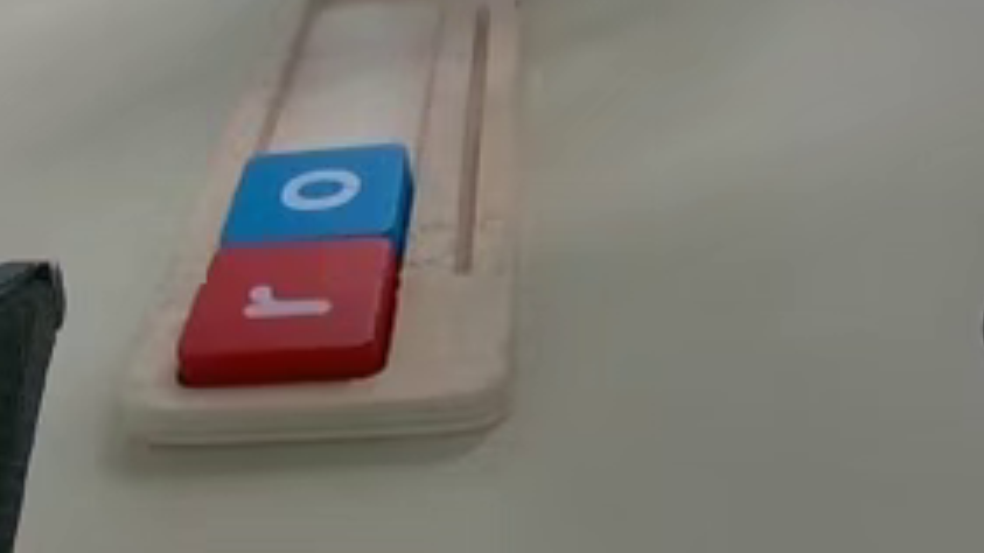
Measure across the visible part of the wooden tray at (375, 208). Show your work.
Physical size ≈ 6.0 cm
Endpoints: (197, 208), (513, 208)
Size in pixels = 513 − 197 = 316 px
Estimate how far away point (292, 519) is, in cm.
19.4
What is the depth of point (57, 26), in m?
0.350
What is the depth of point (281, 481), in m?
0.201
